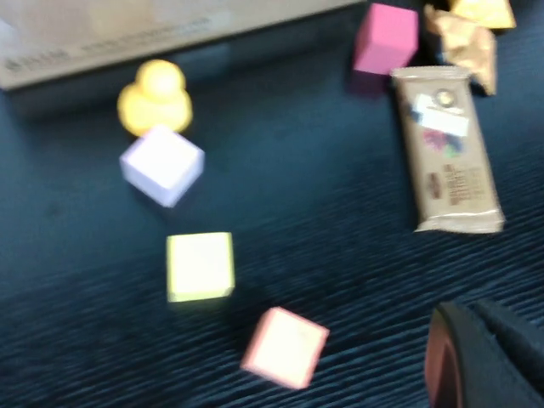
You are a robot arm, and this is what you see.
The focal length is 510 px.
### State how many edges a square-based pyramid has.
Eight edges

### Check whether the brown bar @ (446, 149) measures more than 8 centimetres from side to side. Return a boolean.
False

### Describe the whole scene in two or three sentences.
Several small colored cubes, a yellow duck-shaped toy and a wrapped bar are spread out on a dark surface. A light-colored flat object runs along the top left, and shiny gold-colored wrappers sit in the top right corner. Part of a dark gripper shows at the bottom right.

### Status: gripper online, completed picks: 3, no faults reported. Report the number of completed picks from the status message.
3 picks

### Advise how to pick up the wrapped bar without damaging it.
Grip it gently across its narrow width.

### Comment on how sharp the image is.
Somewhat blurry and soft.

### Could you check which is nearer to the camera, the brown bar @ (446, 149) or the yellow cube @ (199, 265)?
The yellow cube

